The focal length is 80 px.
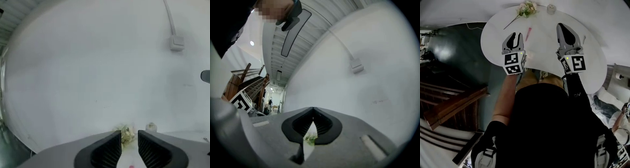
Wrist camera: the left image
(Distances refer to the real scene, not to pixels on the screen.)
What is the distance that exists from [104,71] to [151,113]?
0.378 meters

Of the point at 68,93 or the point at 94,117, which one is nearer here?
the point at 94,117

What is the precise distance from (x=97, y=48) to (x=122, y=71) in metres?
0.230

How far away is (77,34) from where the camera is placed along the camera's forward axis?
0.587m

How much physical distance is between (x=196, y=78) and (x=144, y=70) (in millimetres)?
364

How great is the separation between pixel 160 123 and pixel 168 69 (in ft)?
1.107

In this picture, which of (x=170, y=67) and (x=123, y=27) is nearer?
(x=170, y=67)

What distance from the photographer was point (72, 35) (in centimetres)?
60.3

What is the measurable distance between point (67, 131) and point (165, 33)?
3.329 feet

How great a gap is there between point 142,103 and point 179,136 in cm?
31.2

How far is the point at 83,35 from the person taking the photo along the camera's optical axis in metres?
0.569

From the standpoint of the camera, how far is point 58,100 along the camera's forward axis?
0.637 meters

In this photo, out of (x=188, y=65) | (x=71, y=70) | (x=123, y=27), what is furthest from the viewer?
(x=71, y=70)

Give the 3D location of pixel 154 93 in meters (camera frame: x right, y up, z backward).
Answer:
(0.278, -0.051, -0.402)

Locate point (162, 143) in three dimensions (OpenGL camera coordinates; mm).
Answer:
(49, -54, -50)

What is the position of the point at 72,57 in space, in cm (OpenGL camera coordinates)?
(-23.4, 19.0, -59.0)

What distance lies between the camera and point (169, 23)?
0.369m

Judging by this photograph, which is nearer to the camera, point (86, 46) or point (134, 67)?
point (134, 67)

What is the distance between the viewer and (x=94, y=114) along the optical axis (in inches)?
20.60

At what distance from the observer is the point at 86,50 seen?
0.552 meters

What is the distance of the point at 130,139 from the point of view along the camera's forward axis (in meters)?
0.335

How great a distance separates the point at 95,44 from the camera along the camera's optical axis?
0.532 m

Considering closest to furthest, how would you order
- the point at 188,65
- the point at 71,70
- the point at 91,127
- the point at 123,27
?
the point at 188,65 → the point at 123,27 → the point at 91,127 → the point at 71,70
